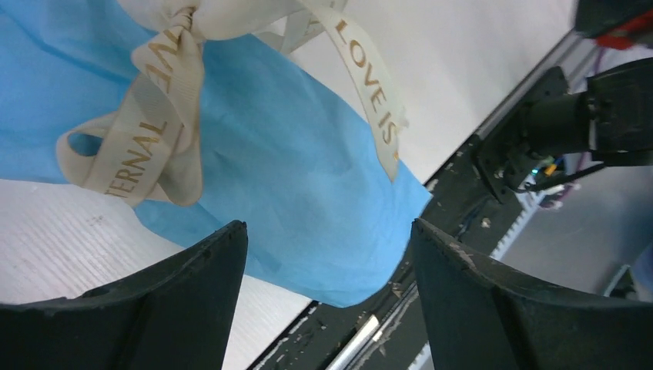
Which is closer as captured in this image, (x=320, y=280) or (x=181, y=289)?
(x=181, y=289)

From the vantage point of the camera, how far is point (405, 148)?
0.305 meters

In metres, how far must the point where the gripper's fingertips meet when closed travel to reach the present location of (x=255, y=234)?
0.058

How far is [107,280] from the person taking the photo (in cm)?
19.9

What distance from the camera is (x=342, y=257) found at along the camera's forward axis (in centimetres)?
21.9

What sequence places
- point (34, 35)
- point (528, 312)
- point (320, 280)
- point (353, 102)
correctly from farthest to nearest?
point (353, 102) > point (320, 280) > point (34, 35) > point (528, 312)

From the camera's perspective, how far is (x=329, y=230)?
8.19 inches

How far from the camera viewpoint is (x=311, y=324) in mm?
259

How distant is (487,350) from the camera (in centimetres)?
7.6

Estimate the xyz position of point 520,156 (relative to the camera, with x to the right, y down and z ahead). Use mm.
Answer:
(211, -34, 369)

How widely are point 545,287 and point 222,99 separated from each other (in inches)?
6.07

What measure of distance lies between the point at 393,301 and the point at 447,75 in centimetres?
22.4

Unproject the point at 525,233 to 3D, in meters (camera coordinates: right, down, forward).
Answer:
(0.226, 0.056, 0.386)

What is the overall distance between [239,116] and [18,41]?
0.304 feet

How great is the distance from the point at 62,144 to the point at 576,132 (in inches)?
15.47

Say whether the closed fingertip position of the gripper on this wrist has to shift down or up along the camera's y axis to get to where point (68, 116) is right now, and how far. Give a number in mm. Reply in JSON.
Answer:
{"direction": "up", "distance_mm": 49}

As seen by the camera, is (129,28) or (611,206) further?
(611,206)

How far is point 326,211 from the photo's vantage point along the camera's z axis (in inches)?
8.00

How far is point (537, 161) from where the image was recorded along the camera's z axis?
0.381 meters

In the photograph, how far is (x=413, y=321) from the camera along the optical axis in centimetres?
30.5

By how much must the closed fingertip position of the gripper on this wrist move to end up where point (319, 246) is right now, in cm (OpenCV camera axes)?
(-0.6, 1.9, 5.9)

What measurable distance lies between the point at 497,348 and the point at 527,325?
1.5 centimetres

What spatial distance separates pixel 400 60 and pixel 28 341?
0.309m

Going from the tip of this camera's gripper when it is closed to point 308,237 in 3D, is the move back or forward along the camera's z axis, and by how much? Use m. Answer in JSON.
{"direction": "forward", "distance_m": 0.054}

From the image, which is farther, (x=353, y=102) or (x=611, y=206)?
(x=611, y=206)

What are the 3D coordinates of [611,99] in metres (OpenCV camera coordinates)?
(0.242, -0.075, 0.285)

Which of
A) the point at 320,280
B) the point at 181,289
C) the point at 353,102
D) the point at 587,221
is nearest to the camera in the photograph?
the point at 181,289
